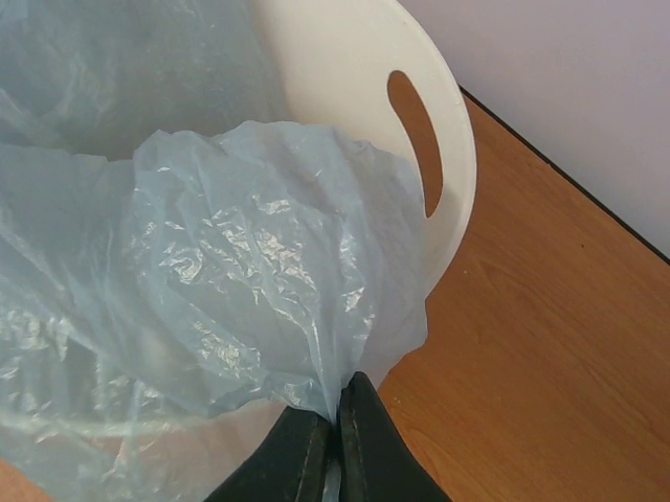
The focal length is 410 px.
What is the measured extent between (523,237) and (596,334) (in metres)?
0.132

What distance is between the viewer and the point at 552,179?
1.760ft

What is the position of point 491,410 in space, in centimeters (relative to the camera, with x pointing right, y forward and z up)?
(15.4, 40.0, -15.9)

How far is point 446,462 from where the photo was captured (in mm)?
375

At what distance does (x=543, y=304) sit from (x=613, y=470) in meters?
0.169

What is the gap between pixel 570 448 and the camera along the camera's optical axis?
396 millimetres

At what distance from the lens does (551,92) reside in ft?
1.668

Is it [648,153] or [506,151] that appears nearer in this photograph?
[648,153]

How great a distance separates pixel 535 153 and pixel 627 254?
6.88 inches

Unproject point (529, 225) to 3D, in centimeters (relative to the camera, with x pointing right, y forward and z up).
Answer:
(23.9, 50.0, 2.9)

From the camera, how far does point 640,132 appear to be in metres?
0.461

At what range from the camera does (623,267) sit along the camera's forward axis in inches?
19.44

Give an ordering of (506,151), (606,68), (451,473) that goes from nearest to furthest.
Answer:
(451,473), (606,68), (506,151)

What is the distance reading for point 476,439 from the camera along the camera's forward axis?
38.7 centimetres

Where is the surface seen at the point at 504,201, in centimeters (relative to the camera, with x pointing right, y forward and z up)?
(21.2, 51.0, 6.0)

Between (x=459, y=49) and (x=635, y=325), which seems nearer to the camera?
(x=635, y=325)

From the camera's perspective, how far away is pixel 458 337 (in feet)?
1.401

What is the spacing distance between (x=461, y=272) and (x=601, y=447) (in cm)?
21.7

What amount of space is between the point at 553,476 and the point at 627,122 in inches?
15.38

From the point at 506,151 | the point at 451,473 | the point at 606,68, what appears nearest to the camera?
the point at 451,473

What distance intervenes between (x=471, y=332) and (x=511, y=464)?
12.8 cm

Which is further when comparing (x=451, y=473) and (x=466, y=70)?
(x=466, y=70)

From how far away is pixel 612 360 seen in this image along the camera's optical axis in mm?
440
